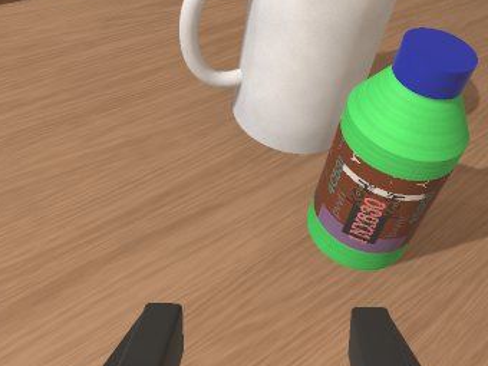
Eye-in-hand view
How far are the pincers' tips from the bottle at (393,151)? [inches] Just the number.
4.4

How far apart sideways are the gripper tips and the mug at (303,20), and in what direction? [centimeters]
1.4 right

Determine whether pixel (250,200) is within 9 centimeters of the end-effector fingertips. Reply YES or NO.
NO

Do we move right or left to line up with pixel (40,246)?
left

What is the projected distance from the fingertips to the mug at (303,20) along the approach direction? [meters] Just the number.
0.162

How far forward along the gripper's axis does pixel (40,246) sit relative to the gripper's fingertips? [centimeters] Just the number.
11.9

